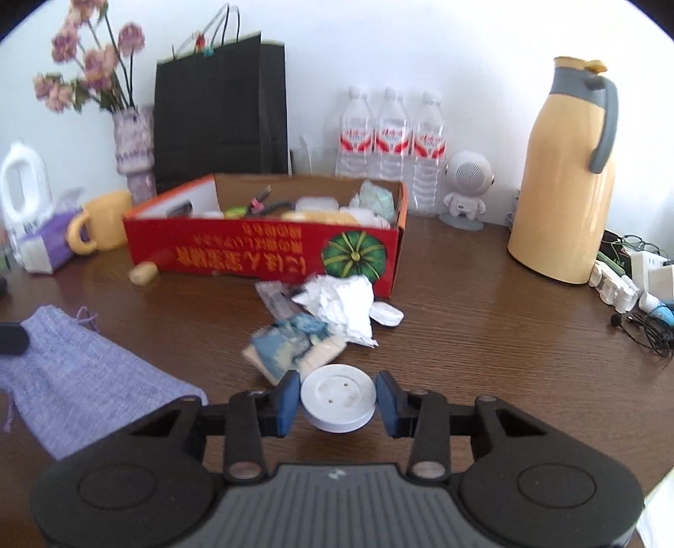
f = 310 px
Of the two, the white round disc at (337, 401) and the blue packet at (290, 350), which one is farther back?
blue packet
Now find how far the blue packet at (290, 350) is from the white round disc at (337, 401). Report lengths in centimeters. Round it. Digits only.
8
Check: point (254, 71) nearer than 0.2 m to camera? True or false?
False.
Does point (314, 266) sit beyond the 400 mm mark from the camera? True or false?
False.
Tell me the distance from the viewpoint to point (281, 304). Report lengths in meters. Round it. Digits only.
0.28
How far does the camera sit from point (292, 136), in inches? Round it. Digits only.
22
